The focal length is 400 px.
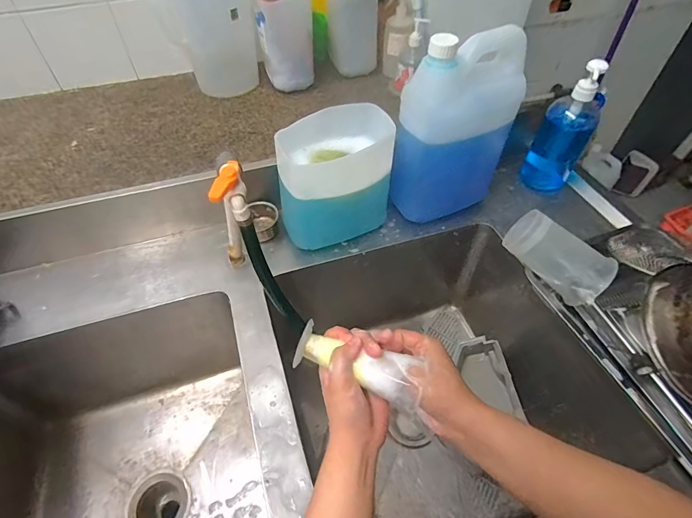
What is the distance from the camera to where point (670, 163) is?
6.994 ft

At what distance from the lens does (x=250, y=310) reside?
646mm

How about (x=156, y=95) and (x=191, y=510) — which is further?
(x=156, y=95)

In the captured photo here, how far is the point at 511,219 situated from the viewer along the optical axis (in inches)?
31.35

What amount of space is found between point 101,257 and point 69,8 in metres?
0.67

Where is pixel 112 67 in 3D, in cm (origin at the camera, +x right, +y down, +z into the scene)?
(-63.8, -52.4, 106.1)

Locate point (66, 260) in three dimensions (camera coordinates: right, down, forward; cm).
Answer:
(-52.4, 0.4, 72.3)

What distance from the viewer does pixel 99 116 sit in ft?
3.21

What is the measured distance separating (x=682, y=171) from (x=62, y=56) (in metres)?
2.72

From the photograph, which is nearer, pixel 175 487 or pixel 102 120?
pixel 175 487

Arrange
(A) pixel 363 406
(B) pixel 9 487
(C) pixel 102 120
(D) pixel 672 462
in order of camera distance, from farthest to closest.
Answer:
(C) pixel 102 120 > (B) pixel 9 487 > (D) pixel 672 462 > (A) pixel 363 406

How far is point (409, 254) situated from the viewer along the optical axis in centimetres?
105.2

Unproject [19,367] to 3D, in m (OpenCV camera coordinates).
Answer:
(-0.622, 0.207, 0.731)

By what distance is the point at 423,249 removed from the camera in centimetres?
104.0

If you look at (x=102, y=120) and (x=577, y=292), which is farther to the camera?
(x=102, y=120)

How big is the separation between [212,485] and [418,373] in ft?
1.97

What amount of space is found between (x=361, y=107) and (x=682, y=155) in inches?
88.49

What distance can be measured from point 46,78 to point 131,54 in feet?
0.75

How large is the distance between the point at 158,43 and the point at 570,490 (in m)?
1.26

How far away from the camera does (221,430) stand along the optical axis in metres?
0.83

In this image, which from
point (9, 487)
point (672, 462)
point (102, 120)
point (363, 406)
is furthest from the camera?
point (102, 120)

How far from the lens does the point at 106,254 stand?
0.73 m

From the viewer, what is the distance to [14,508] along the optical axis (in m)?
0.69
